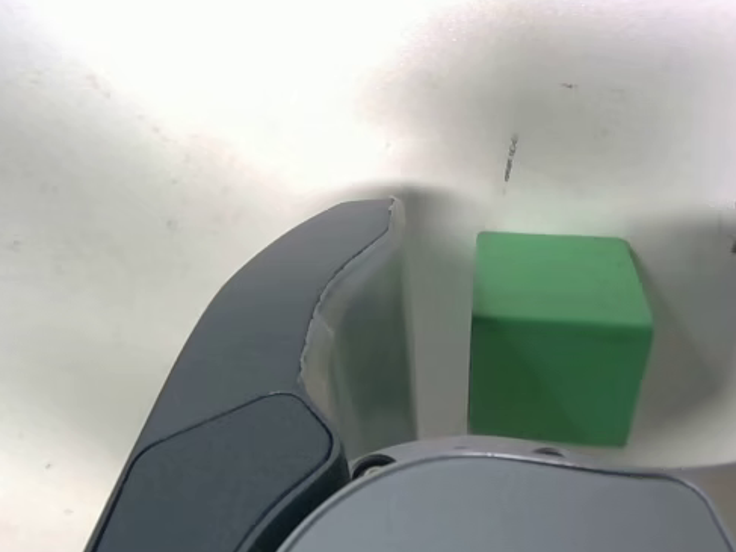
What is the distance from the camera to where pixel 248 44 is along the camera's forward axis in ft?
0.486

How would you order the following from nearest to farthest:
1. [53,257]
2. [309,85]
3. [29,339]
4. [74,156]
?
[309,85]
[74,156]
[53,257]
[29,339]

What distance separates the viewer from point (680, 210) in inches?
5.90

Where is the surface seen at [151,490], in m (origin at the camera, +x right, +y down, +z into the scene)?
(-0.025, 0.024, 0.069)

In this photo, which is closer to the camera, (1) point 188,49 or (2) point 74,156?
(1) point 188,49

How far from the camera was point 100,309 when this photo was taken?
20.9 cm

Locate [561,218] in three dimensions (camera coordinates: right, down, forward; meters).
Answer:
(0.053, -0.016, 0.157)

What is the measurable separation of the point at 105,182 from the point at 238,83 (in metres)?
0.056

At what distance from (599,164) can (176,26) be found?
0.113 m

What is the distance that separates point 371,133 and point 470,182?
30mm

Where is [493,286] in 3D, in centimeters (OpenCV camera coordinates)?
(2.9, 0.2, 13.6)

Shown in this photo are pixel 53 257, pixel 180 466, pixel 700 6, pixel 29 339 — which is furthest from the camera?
pixel 29 339

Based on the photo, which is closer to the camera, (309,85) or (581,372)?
(581,372)

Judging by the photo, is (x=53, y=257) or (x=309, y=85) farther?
(x=53, y=257)

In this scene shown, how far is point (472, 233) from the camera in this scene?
0.165m

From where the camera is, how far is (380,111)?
0.151 metres

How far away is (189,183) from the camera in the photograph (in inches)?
6.84

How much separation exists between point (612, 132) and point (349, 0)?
7.2 centimetres

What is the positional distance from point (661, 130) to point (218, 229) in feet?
0.413

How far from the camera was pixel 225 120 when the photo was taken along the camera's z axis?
0.161m

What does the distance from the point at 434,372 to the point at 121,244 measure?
4.29 inches

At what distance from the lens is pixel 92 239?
0.631 feet

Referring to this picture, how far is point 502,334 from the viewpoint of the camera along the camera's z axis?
128 millimetres
